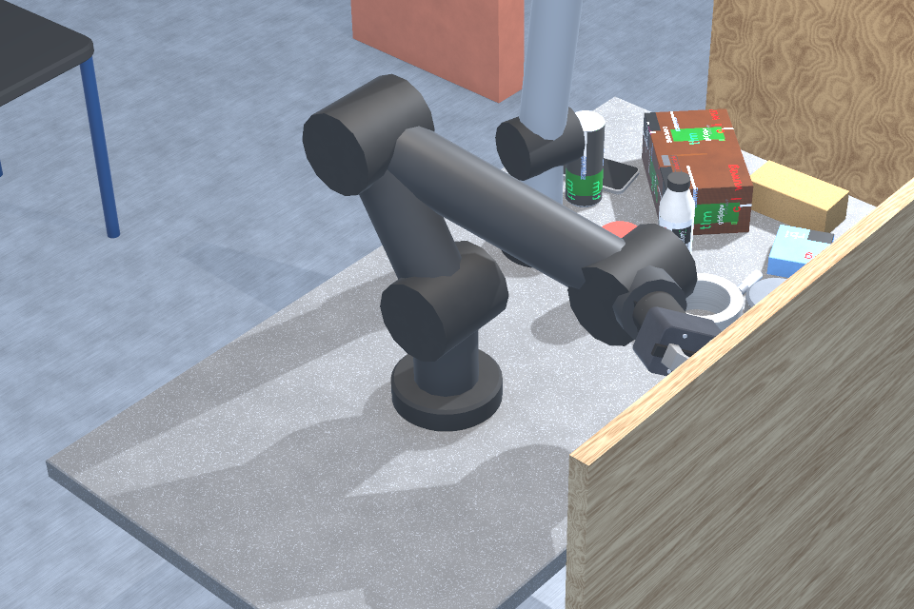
range the box at column 705, row 166 to the battery at column 749, row 281: 0.20 m.
range the spot at pixel column 612, row 134 to the spot at pixel column 566, row 270: 0.69 m.
range the spot at pixel column 354, row 307 to the spot at pixel column 729, row 433: 0.89 m.
